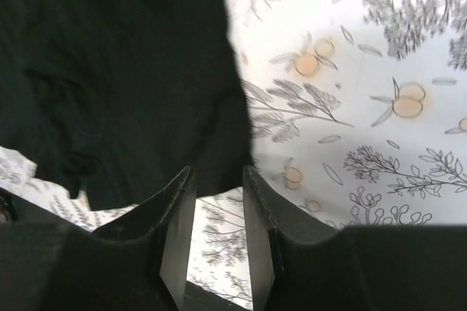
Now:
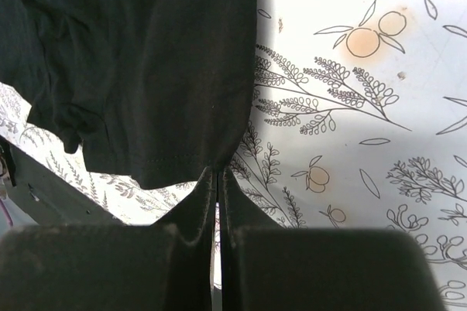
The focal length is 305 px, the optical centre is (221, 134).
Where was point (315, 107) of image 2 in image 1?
[281, 119]
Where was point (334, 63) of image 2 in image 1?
[289, 82]
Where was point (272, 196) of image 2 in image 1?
hidden
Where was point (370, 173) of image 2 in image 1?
[331, 165]
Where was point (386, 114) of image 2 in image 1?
[333, 116]
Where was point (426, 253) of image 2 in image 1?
[385, 224]
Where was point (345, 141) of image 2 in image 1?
[307, 142]
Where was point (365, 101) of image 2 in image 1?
[317, 109]
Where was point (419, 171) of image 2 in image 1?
[366, 157]
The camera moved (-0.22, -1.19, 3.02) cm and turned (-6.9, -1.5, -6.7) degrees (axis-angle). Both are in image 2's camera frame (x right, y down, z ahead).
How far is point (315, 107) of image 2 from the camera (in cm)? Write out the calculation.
Same point in image 1: (281, 119)
Lens distortion: small
With the camera's turn undone = (281, 119) rotated by (6.9, 1.5, 6.7) degrees = (294, 89)
Disparity in x = 294 − 315 = -21 px
Pixels from centre = 294 − 221 = 73 px
Depth = (focal length × move right − pixels from centre × move ahead) ÷ disparity = (305 × (-0.22) − 73 × 3.02) ÷ (-21) = (-67.1 − 220.46) ÷ (-21) = -287.56 ÷ (-21) = 13.7 cm
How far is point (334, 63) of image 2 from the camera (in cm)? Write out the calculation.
Same point in image 1: (289, 82)
Lens distortion: small
With the camera's turn undone = (289, 82) rotated by (6.9, 1.5, 6.7) degrees = (307, 52)
Disparity in x = 307 − 334 = -27 px
Pixels from centre = 307 − 221 = 86 px
Depth = (focal length × move right − pixels from centre × move ahead) ÷ disparity = (305 × (-0.22) − 86 × 3.02) ÷ (-27) = (-67.1 − 259.72) ÷ (-27) = -326.82 ÷ (-27) = 12.1 cm
